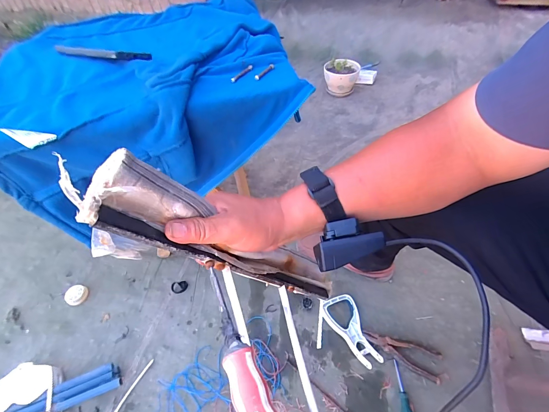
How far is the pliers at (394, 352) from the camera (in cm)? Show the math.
Opposite edges: (366, 338), (439, 376)
Real span parallel to the image plane ~ 17.7 cm
Apparent span = sqrt((439 - 366)**2 + (376 - 338)**2) = 82 px
Focal length ~ 280 px
Distance from the camera = focal length * real span / apparent span = 280 * 17.7 / 82 = 60.4 cm
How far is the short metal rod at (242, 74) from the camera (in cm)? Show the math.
Opposite edges: (231, 82), (252, 65)
Real span parallel to the image plane ~ 4.4 cm
Apparent span = sqrt((252 - 231)**2 + (82 - 65)**2) = 27 px
Distance from the camera = focal length * real span / apparent span = 280 * 4.4 / 27 = 45.6 cm
